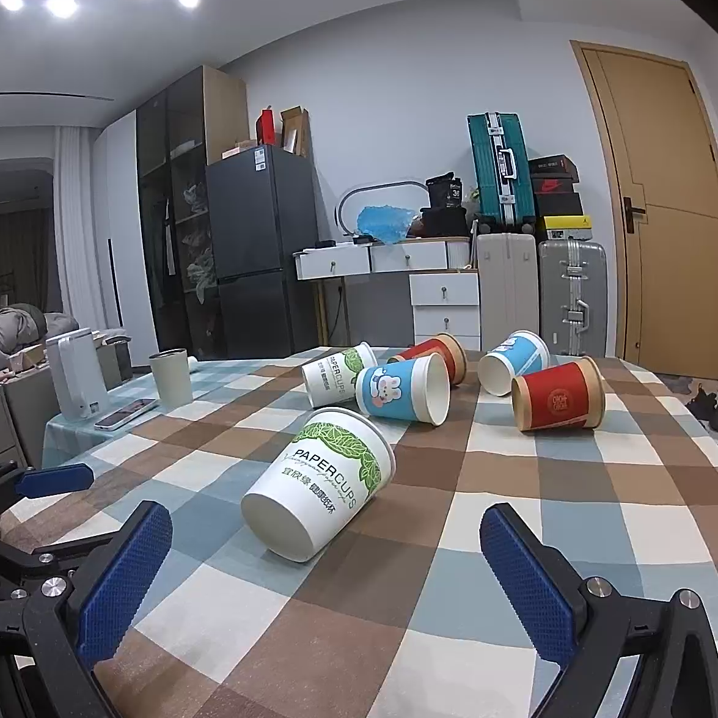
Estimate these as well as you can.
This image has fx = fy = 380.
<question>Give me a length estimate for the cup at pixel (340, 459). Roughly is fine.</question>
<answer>0.10 m</answer>
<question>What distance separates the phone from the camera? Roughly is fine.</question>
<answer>0.86 m</answer>
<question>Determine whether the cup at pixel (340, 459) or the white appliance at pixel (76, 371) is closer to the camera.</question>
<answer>the cup</answer>
